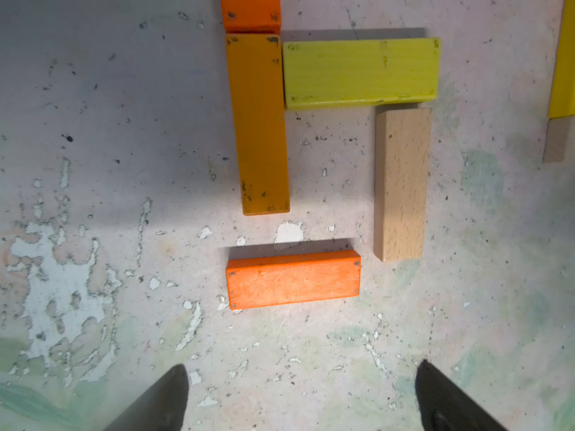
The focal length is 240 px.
Question: How should the jaws travel relative to themselves to get to the tan bar at (401, 182)?
Answer: Right: 6.3 cm; up: 4.5 cm; forward: 8.6 cm.

Question: Is the tool tip closer to the darker orange bar at (261, 123) or the bottom orange bar at (293, 279)?
Answer: The bottom orange bar.

